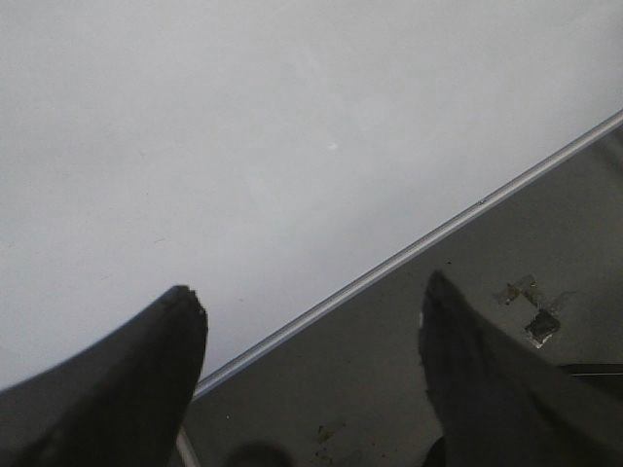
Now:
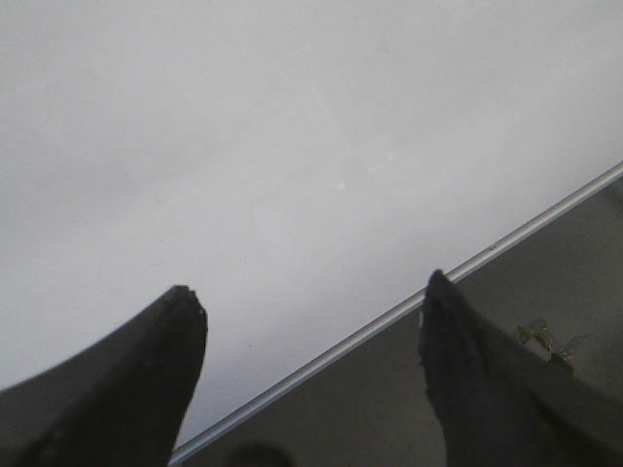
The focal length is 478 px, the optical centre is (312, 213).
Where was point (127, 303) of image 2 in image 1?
[113, 257]
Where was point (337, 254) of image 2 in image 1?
[326, 208]
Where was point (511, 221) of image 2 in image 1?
[502, 174]
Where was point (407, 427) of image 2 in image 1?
[397, 380]
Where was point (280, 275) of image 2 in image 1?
[269, 230]
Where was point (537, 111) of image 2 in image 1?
[532, 59]
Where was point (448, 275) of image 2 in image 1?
[438, 229]
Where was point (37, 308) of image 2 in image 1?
[21, 263]
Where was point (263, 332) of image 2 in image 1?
[253, 286]
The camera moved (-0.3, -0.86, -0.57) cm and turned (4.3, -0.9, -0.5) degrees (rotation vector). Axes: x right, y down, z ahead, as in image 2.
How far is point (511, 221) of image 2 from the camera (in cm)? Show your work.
Same point in image 1: (502, 174)
Lens distortion: small
Corrected for the turn = (502, 174) rotated by (-4.3, 0.9, 0.5) degrees = (510, 212)
Shift in y = 212 - 221 = -9 px, too small to triangulate
Depth ≈ 46.7 cm
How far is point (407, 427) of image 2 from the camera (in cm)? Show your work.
Same point in image 1: (397, 380)
Lens distortion: small
Corrected for the turn = (397, 380) rotated by (-4.3, 0.9, 0.5) degrees = (406, 423)
Shift in y = 423 - 427 = -4 px, too small to triangulate
Depth ≈ 95.4 cm
